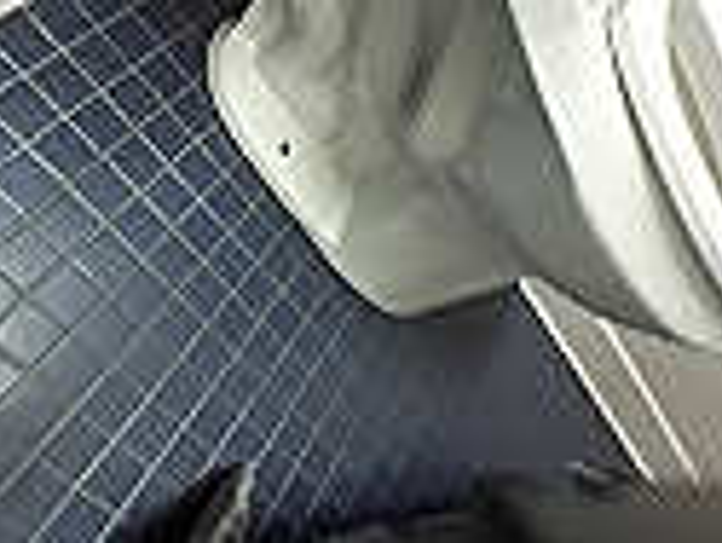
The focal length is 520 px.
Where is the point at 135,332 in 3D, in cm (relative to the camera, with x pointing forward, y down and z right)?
(51.9, 6.3, -23.5)

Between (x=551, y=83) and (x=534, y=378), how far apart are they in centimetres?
75.4

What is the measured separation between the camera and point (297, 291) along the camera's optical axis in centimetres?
67.0

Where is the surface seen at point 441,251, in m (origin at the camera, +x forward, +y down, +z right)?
(0.633, -0.024, 0.096)

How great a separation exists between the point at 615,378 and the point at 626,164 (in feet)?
2.950

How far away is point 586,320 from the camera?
41.66 inches

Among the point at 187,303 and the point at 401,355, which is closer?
the point at 187,303

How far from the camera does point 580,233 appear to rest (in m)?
0.423

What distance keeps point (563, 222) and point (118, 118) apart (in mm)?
461

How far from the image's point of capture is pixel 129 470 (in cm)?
48.9

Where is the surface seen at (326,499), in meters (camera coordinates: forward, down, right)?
(0.645, 0.290, -0.045)

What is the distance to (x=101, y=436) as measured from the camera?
47.6 cm

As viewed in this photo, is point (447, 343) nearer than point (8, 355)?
No

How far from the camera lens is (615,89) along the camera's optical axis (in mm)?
356

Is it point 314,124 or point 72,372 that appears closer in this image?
point 72,372

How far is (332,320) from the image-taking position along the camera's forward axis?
27.66 inches

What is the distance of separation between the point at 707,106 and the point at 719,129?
3.0 cm

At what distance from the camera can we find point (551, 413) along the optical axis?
102.8cm

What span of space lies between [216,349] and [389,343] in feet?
0.929

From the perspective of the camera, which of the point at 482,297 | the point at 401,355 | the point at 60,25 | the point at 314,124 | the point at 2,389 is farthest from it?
the point at 482,297

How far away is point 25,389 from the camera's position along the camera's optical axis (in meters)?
0.441

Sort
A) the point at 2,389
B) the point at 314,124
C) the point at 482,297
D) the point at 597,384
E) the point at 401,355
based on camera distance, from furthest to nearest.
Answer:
the point at 597,384, the point at 482,297, the point at 401,355, the point at 314,124, the point at 2,389
